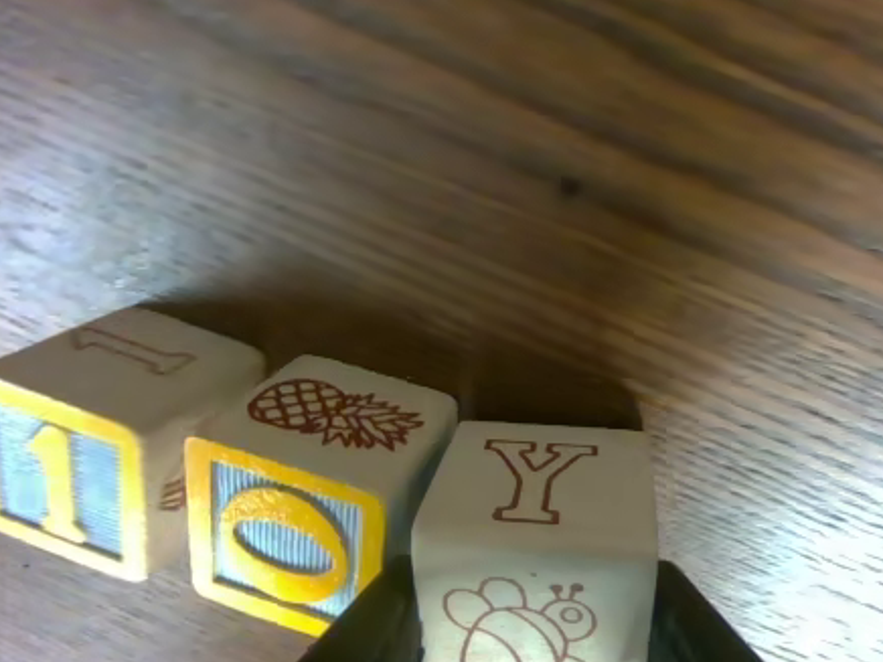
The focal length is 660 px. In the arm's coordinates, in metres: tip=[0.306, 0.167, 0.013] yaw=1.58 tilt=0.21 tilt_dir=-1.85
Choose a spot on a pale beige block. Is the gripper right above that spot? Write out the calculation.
Pale beige block: pixel (537, 557)
Spot straight below the gripper: (529, 593)
Offset right in the picture ≈ 0.003 m
Offset up in the picture ≈ 0.015 m
Picture right, in the arm's axes = (cos(yaw), sin(yaw)) = (cos(1.58), sin(1.58)) = (-0.009, 1.000)
Picture up, in the arm's axes = (-sin(yaw), cos(yaw)) = (-1.000, -0.009)
Move = offset right × picture right + offset up × picture up = 0.003 × (-0.009, 1.000) + 0.015 × (-1.000, -0.009) = (-0.015, 0.003) m
Goal = tip + move = (0.306, 0.167) + (-0.015, 0.003) = (0.291, 0.170) m
Length of the move = √((-0.015)² + 0.003²) = 0.015 m
Lined up (within 0.02 m)? 0.015 < 0.02, so yes
